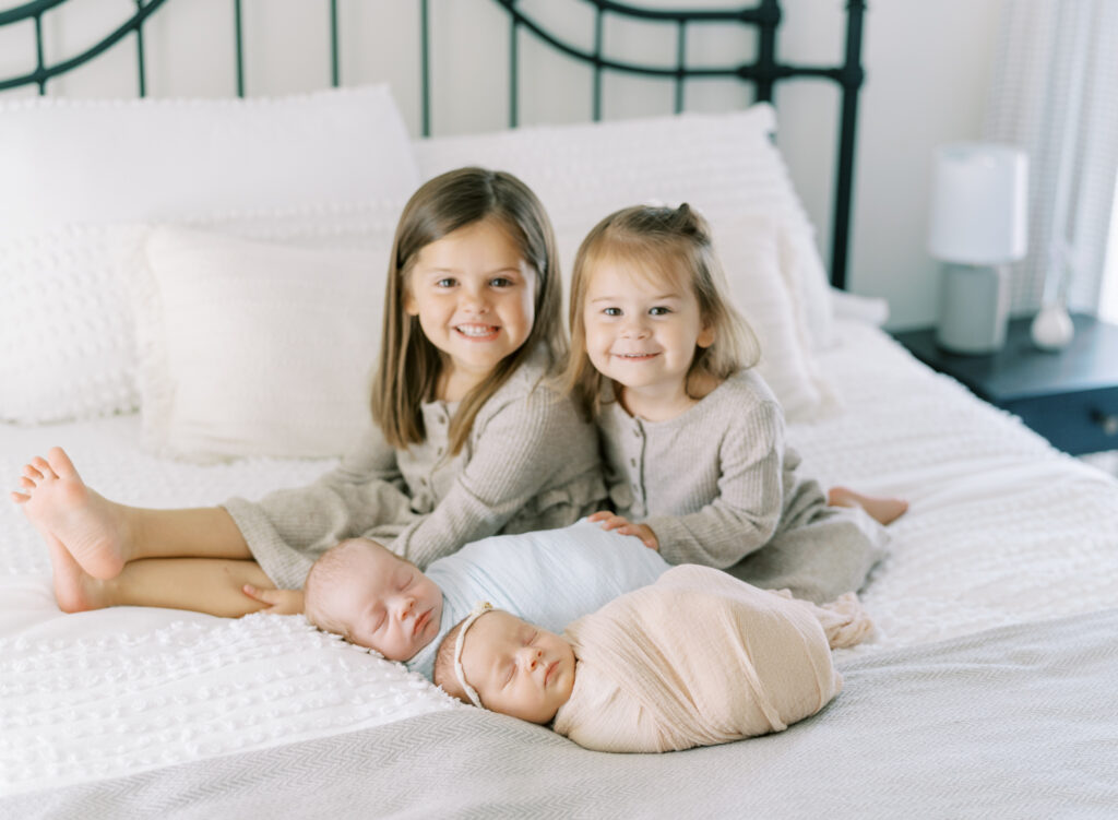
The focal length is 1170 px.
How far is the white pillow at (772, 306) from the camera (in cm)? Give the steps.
Edges: (736, 215), (810, 421)
Actual size ≈ 37.2 cm
Size in pixels = √((810 − 736)² + (421 − 215)²) = 219 px
Depth = focal length × actual size / size in pixels = 1170 × 37.2 / 219 = 198.7 cm
